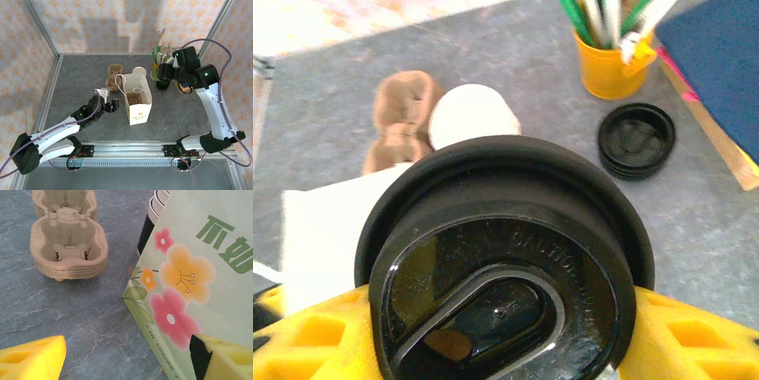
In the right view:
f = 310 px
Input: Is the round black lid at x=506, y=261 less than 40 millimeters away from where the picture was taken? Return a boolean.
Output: false
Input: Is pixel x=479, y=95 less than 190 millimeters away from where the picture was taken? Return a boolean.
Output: false
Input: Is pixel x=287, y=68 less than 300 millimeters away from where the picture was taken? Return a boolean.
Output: false
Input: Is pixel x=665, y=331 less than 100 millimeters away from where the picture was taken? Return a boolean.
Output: true
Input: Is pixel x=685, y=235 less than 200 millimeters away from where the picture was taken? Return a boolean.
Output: false
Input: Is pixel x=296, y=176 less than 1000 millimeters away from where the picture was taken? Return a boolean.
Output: true
